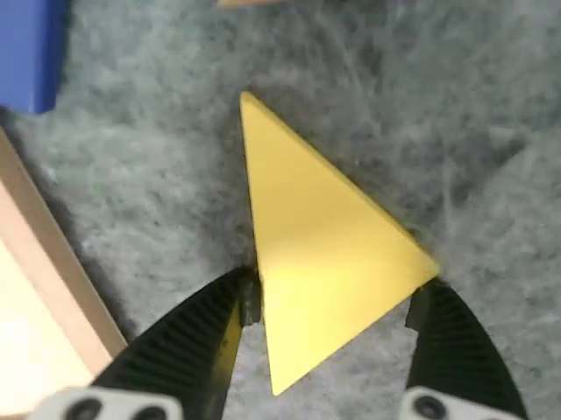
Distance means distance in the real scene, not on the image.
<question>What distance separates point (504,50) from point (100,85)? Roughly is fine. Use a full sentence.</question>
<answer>distance from point (504,50) to point (100,85) is roughly 91 millimeters</answer>
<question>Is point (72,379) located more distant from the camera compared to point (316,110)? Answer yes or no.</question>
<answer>Yes.</answer>
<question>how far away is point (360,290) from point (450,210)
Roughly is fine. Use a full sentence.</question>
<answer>A string stretched from point (450,210) to point (360,290) would measure 33 millimeters.</answer>
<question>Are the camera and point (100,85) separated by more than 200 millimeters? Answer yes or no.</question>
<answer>No.</answer>
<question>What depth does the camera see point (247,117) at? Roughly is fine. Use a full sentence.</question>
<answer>The distance between the camera and point (247,117) comes out to 90 millimeters.</answer>
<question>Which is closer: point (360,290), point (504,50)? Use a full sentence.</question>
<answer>Of point (504,50) and point (360,290), the one nearer the lens is point (504,50).</answer>
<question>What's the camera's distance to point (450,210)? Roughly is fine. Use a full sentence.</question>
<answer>Looking through the camera, point (450,210) is about 106 millimeters away.</answer>
